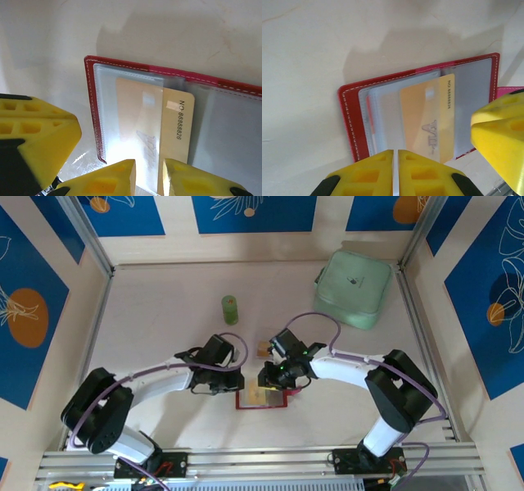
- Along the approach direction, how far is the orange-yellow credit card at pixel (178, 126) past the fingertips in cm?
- 1.9 cm
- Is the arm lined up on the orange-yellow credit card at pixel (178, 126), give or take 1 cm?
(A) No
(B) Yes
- (A)
